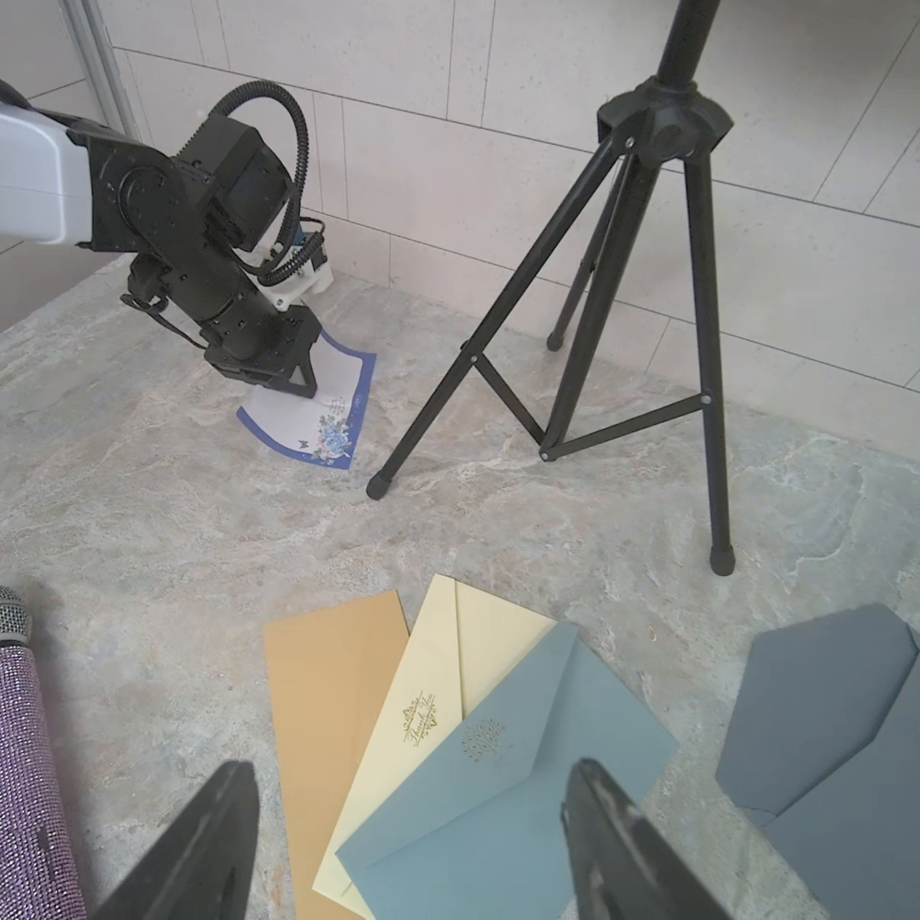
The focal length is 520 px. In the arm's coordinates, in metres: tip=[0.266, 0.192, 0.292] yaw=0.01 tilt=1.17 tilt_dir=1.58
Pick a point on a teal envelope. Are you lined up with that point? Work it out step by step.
Teal envelope: at (514, 764)
Spot straight below the gripper: (406, 908)
Error right in the image: about 0.073 m
Error up in the image: about 0.073 m
Image right, in the arm's axes = (cos(yaw), sin(yaw)) = (cos(0.01), sin(0.01)) = (1.000, 0.010)
Image up, in the arm's axes = (-sin(yaw), cos(yaw)) = (-0.010, 1.000)
Move = error right * image right + error up * image up = 0.073 * (1.000, 0.010) + 0.073 * (-0.010, 1.000) = (0.072, 0.074) m
Target = tip + move = (0.266, 0.192) + (0.072, 0.074) = (0.338, 0.266) m
Length of the move = sqrt(0.072^2 + 0.074^2) = 0.103 m
Lined up (within 0.02 m)? 0.103 >= 0.02, so no
